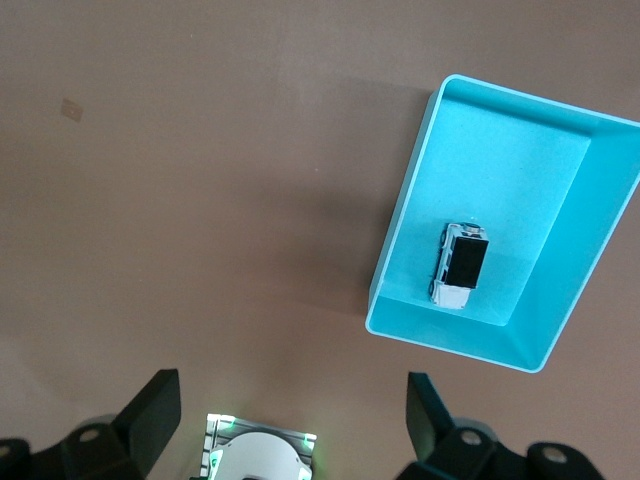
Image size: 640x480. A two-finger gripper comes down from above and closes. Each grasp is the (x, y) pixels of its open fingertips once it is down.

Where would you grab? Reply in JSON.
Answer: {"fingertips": [[427, 258], [485, 273]]}

